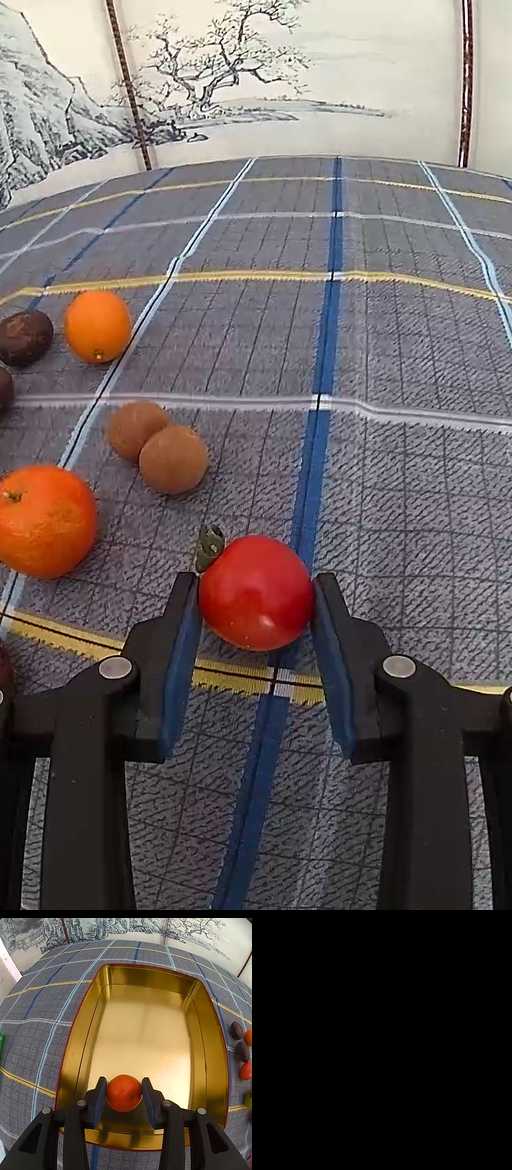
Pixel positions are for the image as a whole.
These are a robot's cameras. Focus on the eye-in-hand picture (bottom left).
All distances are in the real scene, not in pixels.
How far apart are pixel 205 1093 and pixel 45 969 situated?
0.51m

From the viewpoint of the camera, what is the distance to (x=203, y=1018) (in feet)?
0.54

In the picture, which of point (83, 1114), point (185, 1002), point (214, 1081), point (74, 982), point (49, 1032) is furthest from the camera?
point (74, 982)

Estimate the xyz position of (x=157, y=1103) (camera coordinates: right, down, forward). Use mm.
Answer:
(23, 41, 74)

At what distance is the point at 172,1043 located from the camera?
0.16 meters

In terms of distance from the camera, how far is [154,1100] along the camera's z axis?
0.256 ft

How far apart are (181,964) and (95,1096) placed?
15.21 inches

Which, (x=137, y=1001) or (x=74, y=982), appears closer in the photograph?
(x=137, y=1001)

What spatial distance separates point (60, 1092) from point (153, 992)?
0.684 feet

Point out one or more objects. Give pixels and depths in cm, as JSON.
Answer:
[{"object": "mandarin", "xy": [124, 1093], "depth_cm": 9.9}, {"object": "gold toffee tin", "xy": [214, 1042], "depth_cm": 13.1}]

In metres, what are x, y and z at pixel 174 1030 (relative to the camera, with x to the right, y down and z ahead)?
(0.074, -0.021, 0.171)

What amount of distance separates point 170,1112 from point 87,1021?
0.466 ft

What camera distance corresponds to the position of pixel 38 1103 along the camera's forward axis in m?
0.12

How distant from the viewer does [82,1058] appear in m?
0.15

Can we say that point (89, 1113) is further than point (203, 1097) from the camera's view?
No

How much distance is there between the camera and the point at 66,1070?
0.10 m

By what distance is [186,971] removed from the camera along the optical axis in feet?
0.82

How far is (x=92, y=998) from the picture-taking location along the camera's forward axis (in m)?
0.16
